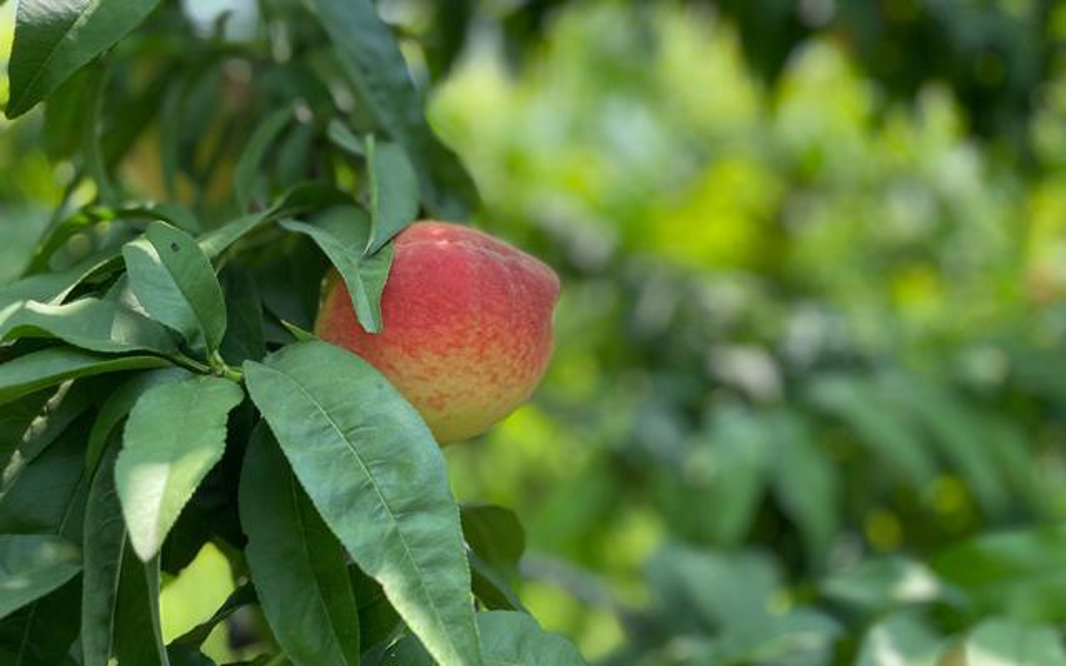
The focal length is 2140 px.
the green leaf near 170,453 z distance from camera (cm): 53.0
3D distance between the green leaf near 170,453 and the point at 157,282 (cm): 7.7
point-to-point distance the peach near 453,327–the point at 129,4 (cm): 13.2
the point at 453,288–the point at 50,39 distance (cm): 13.6
distance from camera to the peach near 453,327 (cm): 62.9
depth at the point at 129,4 (cm): 61.0
